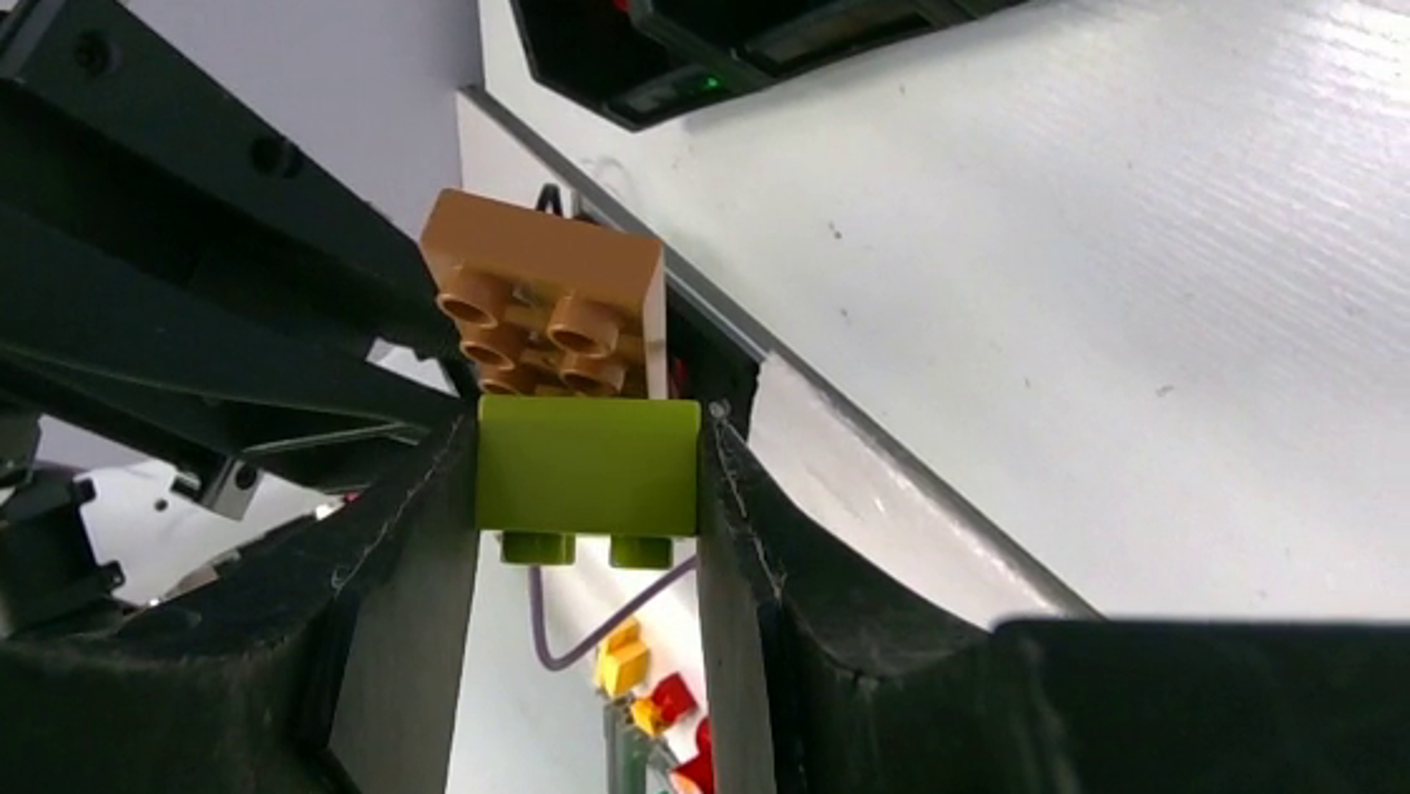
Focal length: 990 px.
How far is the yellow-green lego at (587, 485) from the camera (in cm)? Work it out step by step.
Real span ≈ 1.9 cm
Opposite edges: (586, 533), (590, 397)
Apparent span = √((590 - 586)² + (533 - 397)²) = 136 px
Distance = focal length × real span / apparent span = 990 × 1.9 / 136 = 13.8 cm
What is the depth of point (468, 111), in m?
0.791
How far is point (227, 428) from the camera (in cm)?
19.8
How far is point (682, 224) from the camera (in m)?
0.576
